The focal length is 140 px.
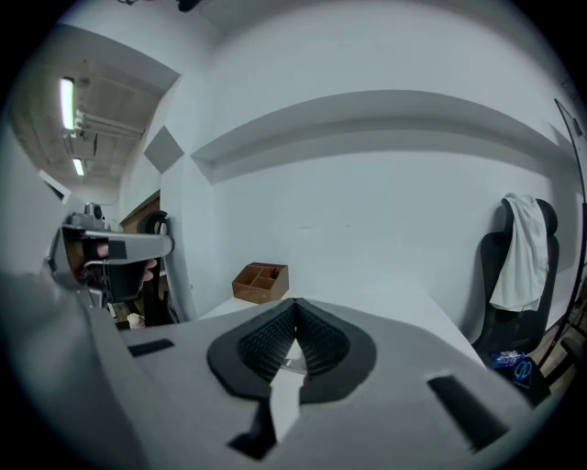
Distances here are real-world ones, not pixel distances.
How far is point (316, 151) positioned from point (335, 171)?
119 millimetres

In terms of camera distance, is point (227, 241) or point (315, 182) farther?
point (227, 241)

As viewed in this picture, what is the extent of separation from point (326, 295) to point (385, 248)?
31.3cm

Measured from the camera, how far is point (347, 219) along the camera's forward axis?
51.5 cm

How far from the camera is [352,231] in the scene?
511mm

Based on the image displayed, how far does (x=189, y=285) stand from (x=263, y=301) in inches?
18.85

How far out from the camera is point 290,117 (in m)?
0.456

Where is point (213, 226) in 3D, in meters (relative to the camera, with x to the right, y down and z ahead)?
(-0.497, -0.035, 0.778)

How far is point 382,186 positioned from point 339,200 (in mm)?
171

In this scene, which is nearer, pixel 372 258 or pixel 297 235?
pixel 372 258

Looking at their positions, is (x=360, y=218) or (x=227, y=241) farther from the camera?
(x=227, y=241)

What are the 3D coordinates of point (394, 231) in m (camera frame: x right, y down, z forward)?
(0.377, -0.001, 0.454)

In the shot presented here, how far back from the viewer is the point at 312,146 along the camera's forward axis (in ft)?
1.766

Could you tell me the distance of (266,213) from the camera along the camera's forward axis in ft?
2.094

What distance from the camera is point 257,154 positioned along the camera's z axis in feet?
2.084

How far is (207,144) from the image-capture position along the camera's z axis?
1.840ft

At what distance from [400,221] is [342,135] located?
1.360 ft

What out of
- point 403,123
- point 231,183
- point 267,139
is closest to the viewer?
point 403,123

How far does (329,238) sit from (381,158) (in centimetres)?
37.8

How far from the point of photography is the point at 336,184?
51.9cm

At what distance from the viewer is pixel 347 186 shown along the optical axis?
505 millimetres

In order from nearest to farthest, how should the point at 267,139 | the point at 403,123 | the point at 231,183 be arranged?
the point at 403,123 < the point at 267,139 < the point at 231,183

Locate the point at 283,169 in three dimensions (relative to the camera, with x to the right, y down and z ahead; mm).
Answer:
(-47, -282, 591)
